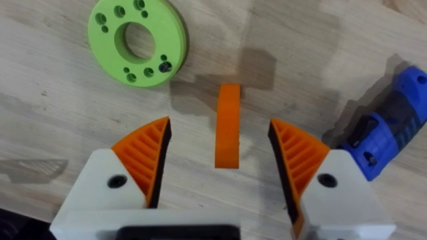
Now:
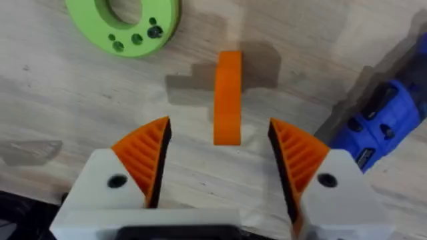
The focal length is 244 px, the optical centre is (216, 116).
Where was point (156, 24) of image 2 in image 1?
[166, 60]
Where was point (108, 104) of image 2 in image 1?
[116, 127]
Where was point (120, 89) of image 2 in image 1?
[128, 114]
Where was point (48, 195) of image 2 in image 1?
[49, 214]
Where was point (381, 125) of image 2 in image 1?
[365, 153]
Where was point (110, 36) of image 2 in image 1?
[125, 69]
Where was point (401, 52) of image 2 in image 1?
[379, 89]
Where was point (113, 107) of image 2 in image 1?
[121, 131]
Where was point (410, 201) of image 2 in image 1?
[398, 225]
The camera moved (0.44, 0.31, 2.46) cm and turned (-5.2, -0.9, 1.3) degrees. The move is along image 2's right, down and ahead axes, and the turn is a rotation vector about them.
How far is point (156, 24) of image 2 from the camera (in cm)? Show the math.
Match in image 1: (166, 60)
Lens distortion: small
Corrected for the turn = (166, 60) rotated by (5.2, 0.9, -1.3) degrees = (167, 37)
Parallax in y = 37 - 24 = 13 px
Pixels from centre = 37 - 116 = -79 px
Depth = (focal length × move down - pixels from centre × move ahead) / parallax = (244 × 0.31 - (-79) × 2.46) / 13 = (75.64 - (-194.34)) / 13 = 269.98 / 13 = 20.8 cm
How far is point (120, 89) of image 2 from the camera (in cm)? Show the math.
Match in image 1: (128, 114)
Lens distortion: small
Corrected for the turn = (128, 114) rotated by (5.2, 0.9, -1.3) degrees = (132, 94)
Parallax in x = 132 - 120 = 12 px
Pixels from centre = 132 - 216 = -84 px
Depth = (focal length × move right - pixels from centre × move ahead) / parallax = (244 × 0.44 - (-84) × 2.46) / 12 = (107.36 - (-206.64)) / 12 = 314 / 12 = 26.2 cm
